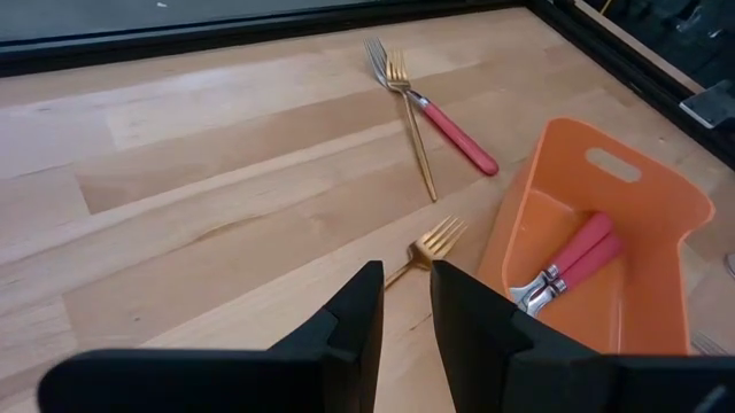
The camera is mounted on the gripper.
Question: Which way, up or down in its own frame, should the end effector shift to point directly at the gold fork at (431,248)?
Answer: down

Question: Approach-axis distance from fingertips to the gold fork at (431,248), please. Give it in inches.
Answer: 6.2

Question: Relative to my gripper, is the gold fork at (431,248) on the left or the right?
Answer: right

